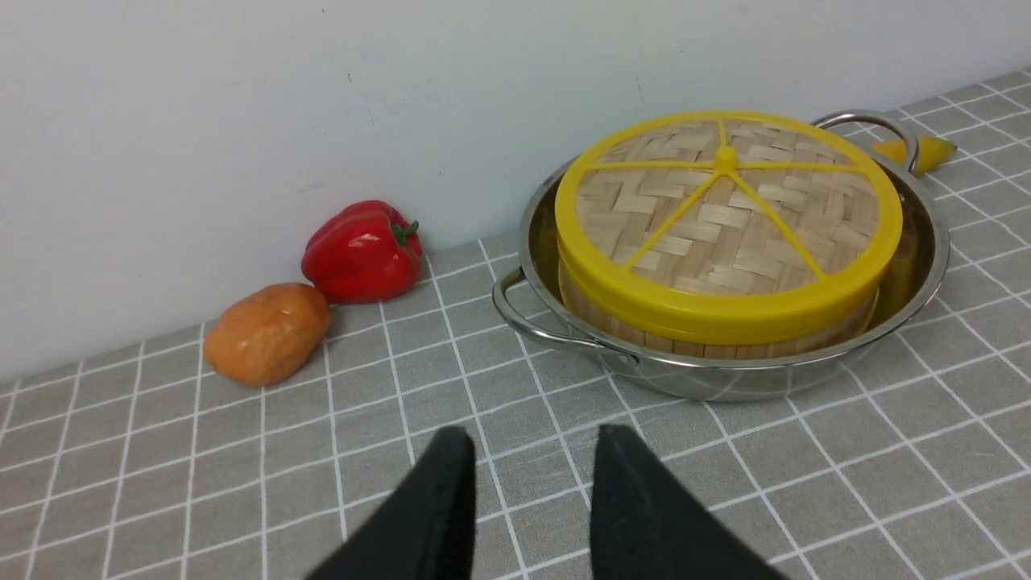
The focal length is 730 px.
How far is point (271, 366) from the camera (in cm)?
50.5
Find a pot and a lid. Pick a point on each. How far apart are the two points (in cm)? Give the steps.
Pot: pixel (689, 377), depth ≈ 42.3 cm
Lid: pixel (728, 212), depth ≈ 44.5 cm
Difference across the image ≈ 10.3 cm
Depth difference = 44.5 - 42.3 = 2.2 cm
Distance = √(difference across the image² + depth difference²) = √(10.3² + 2.2²) = 10.5 cm
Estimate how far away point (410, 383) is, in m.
0.510
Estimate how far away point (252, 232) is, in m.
0.568
